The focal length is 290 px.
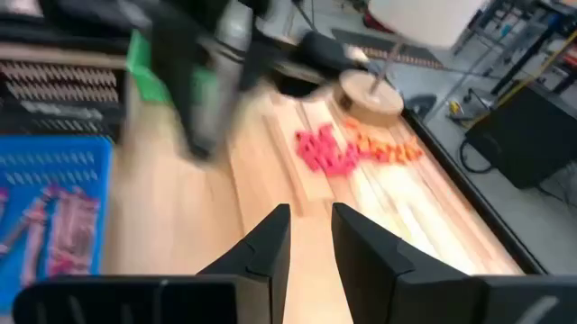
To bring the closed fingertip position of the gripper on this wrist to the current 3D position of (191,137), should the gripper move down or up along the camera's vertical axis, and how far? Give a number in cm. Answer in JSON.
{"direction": "up", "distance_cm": 3.4}

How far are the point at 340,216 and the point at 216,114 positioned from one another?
10.9 centimetres

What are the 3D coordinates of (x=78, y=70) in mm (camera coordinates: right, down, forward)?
(-269, -120, 372)

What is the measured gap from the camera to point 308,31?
0.200m

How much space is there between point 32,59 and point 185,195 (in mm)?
249

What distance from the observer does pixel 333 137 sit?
0.489m

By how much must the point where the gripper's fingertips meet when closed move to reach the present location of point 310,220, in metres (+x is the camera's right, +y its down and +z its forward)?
(0.019, 0.054, 0.262)

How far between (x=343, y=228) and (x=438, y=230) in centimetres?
39.8

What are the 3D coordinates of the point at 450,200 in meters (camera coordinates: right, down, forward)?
(0.268, 0.060, 0.479)

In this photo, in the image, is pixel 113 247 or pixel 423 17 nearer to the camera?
pixel 113 247

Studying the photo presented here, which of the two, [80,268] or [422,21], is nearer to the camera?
[80,268]

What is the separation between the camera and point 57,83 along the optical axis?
0.371 m

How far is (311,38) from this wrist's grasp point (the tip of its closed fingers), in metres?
0.137

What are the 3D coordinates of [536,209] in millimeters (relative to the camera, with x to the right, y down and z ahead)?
(1694, 309, 1964)

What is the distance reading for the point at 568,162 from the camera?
185.7 centimetres

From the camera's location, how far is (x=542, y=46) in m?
2.521

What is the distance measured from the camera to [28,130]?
30.1cm

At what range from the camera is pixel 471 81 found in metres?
3.374

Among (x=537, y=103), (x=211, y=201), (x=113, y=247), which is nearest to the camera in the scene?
(x=113, y=247)

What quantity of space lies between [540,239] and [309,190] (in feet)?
6.792

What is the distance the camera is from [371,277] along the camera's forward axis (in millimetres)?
71

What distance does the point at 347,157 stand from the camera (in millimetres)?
463

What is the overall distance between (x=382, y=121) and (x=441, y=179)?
149mm

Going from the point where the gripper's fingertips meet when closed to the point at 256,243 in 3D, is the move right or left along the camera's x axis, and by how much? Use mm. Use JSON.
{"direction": "left", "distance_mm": 18}

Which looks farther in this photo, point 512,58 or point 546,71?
point 512,58

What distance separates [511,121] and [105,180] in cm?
240.9

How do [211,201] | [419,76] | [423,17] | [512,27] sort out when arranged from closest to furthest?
[211,201] → [423,17] → [419,76] → [512,27]
